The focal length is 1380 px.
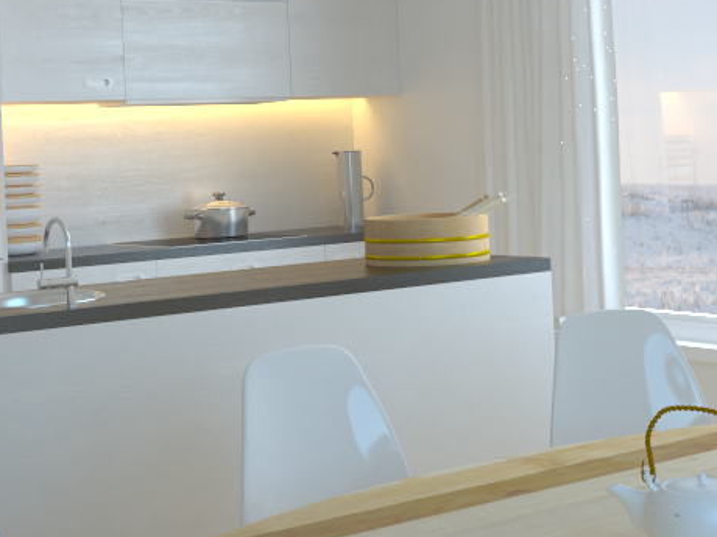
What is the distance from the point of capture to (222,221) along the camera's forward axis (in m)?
5.91

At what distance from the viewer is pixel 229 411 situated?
351 cm

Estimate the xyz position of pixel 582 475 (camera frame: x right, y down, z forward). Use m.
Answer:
(0.37, 0.34, 2.37)

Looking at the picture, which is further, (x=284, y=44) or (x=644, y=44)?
(x=284, y=44)

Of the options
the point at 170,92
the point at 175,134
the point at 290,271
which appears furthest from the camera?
the point at 175,134

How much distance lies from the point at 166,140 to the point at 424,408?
2.57 m

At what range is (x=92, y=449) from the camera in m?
3.29

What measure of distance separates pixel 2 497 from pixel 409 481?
3.95ft

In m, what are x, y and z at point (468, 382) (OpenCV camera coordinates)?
(0.31, 0.32, 3.97)

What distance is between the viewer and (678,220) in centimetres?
518

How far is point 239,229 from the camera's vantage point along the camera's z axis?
5948 mm

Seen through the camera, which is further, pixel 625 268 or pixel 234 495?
pixel 625 268

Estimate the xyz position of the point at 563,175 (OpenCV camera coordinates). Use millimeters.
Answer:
(789, -363, 5352)

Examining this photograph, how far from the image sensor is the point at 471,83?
5900mm

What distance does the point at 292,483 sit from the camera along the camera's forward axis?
107 inches

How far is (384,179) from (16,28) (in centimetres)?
198

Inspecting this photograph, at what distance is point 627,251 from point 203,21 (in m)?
1.96

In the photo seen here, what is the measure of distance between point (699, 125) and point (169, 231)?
233 centimetres

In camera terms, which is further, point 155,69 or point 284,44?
point 284,44

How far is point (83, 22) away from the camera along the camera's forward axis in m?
5.36

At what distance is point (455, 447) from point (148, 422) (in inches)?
38.4

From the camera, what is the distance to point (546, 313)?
413 cm

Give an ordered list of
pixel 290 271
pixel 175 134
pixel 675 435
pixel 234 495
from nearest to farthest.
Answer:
1. pixel 675 435
2. pixel 234 495
3. pixel 290 271
4. pixel 175 134
